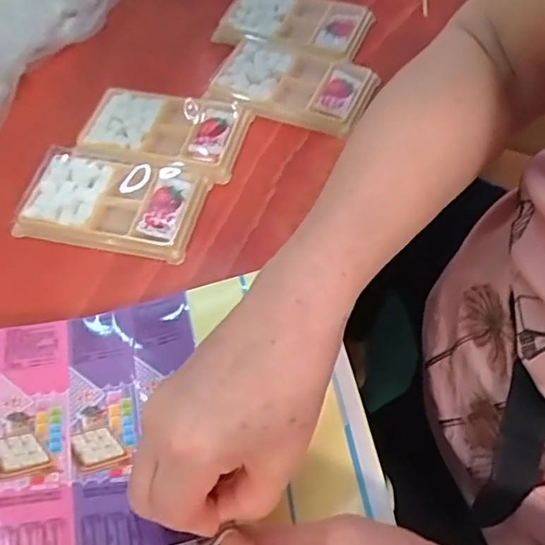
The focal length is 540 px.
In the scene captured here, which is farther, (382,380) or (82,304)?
(382,380)

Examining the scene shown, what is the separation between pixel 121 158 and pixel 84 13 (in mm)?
199

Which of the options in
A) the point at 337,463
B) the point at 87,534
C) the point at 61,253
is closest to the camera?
the point at 87,534

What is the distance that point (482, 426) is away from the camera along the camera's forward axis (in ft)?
1.116

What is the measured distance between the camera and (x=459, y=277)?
384mm

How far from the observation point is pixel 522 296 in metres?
0.313

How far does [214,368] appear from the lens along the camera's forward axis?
0.239m

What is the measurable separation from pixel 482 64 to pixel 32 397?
32.5 cm

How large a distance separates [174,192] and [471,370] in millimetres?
247

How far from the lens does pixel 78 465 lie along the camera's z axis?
29.7 cm

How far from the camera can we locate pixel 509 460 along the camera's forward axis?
308 millimetres

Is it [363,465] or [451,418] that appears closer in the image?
[363,465]

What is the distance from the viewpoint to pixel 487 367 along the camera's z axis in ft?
1.114

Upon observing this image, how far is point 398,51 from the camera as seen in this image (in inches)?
20.34

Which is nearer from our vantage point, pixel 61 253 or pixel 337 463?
pixel 337 463

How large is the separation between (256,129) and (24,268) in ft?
0.704

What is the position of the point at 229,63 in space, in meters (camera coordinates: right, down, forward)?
(-0.039, -0.188, 0.481)

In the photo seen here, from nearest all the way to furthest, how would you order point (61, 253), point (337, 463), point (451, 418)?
point (337, 463) < point (451, 418) < point (61, 253)

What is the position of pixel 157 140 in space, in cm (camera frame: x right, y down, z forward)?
(-9.6, -11.0, 44.7)

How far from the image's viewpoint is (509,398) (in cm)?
31.8

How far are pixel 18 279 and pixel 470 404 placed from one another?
1.077 ft

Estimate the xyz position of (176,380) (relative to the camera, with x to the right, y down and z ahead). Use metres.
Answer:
(-0.044, 0.049, 0.244)

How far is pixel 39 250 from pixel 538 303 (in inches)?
13.64
